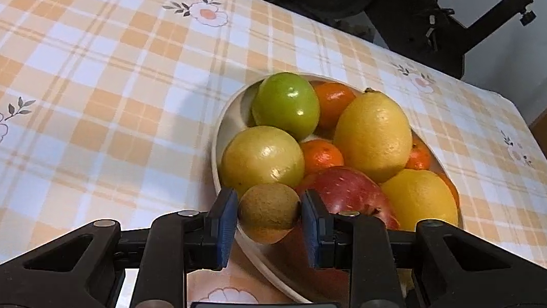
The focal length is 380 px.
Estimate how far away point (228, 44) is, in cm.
33.2
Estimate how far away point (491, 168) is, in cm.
37.6
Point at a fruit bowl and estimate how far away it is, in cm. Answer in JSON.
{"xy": [270, 260], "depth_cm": 18.8}
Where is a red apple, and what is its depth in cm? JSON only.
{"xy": [344, 188], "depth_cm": 17.8}
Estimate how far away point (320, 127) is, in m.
0.28
